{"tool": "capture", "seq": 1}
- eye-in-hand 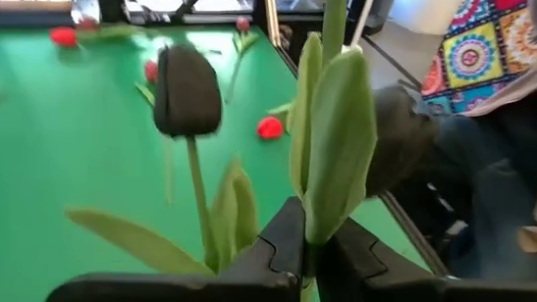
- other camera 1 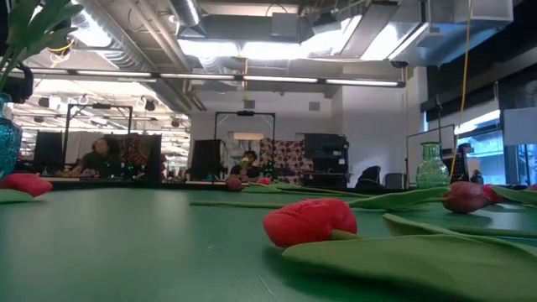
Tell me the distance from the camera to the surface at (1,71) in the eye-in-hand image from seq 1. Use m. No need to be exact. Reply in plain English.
Maybe 0.6 metres.
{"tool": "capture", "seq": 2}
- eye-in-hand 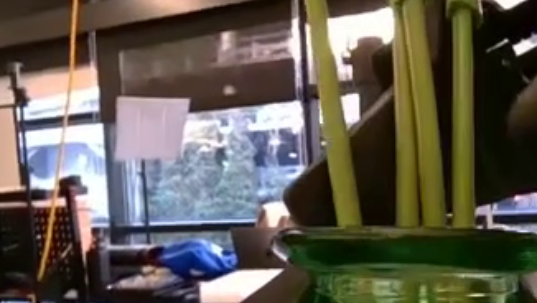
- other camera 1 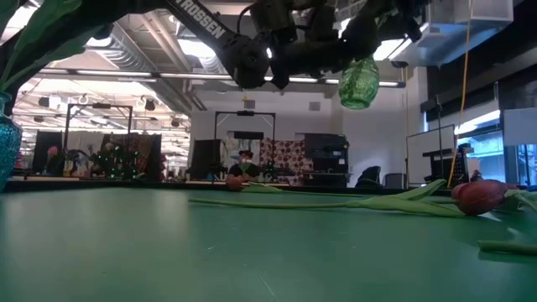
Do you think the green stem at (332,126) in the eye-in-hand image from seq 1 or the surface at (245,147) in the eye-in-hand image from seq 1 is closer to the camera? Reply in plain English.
The green stem at (332,126) in the eye-in-hand image from seq 1, it seems.
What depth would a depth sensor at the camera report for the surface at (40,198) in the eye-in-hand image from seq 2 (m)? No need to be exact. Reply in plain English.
About 2.1 metres from the camera.
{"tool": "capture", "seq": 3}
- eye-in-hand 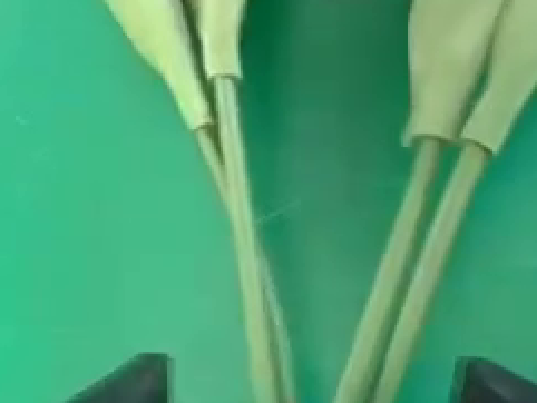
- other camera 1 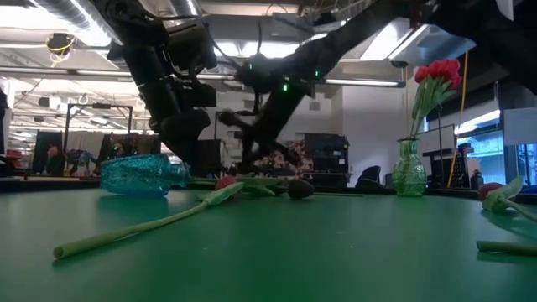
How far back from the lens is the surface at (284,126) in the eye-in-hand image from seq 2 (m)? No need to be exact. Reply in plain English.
Estimated at 3.4 metres.
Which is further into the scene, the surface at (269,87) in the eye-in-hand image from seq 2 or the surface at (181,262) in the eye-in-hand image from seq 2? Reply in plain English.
It's the surface at (269,87) in the eye-in-hand image from seq 2.
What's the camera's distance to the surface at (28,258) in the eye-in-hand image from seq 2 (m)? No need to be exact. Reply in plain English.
Close to 2.1 metres.
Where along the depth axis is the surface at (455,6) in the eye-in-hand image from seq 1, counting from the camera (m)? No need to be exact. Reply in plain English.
The surface at (455,6) in the eye-in-hand image from seq 1 sits about 3.0 metres away.
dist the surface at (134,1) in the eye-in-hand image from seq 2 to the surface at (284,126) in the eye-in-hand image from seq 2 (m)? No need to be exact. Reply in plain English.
Straight line: 1.3 metres.
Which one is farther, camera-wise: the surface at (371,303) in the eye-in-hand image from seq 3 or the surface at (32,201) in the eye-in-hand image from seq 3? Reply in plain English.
The farther one is the surface at (32,201) in the eye-in-hand image from seq 3.
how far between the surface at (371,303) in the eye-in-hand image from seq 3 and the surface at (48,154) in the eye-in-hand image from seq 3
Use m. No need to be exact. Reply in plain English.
Around 0.1 metres, point to point.
